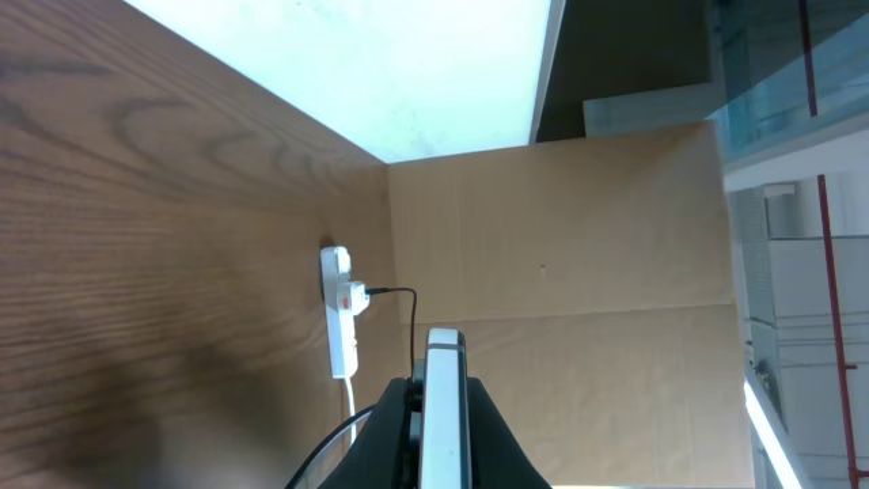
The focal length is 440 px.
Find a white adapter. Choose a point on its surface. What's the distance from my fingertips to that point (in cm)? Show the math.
Where the fingertips would meet: pixel (433, 401), depth ≈ 9.5 cm
White adapter: pixel (345, 298), depth ≈ 66.9 cm
Forward = object depth − fingertip depth = 66.9 − 9.5 = 57.4 cm
Right of the fingertips ≈ -13.9 cm
Down from the fingertips ≈ 4.6 cm
Total distance = √(forward² + right² + down²) = √(57.4² + (-13.9)² + 4.6²) = 59.2 cm
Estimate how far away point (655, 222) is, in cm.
98.7
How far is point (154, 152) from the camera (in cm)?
37.9
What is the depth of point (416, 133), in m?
0.854
